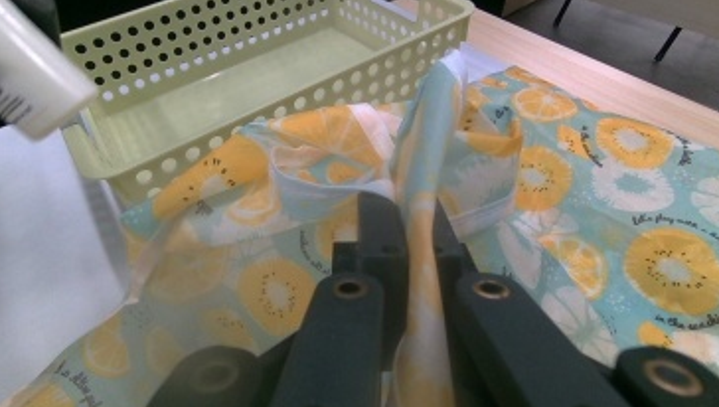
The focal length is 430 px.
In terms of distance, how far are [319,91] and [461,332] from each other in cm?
24.0

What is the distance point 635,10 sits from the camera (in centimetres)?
128.2

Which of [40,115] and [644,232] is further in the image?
[644,232]

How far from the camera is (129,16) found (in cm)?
36.2

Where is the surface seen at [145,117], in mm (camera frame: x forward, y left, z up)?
(395, 200, 80)

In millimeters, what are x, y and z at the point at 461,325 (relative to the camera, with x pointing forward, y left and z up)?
(68, -16, -19)

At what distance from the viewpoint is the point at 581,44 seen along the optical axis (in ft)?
5.479

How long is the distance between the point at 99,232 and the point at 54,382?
0.141 meters

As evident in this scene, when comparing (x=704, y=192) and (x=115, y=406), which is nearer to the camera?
(x=115, y=406)

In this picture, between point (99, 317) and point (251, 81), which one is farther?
point (251, 81)

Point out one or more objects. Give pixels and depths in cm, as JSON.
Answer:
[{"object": "bottle", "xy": [4, 54], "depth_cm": 13.5}, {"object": "basket", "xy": [234, 66], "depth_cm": 44.6}]

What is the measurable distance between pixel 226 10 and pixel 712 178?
41.2 cm

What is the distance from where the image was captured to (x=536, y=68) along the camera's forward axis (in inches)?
17.19

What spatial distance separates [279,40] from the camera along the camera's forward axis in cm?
46.2

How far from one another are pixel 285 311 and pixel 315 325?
14.2 cm

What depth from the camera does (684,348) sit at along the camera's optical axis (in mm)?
218

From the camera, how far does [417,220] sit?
93 mm

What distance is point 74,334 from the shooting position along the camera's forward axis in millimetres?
260
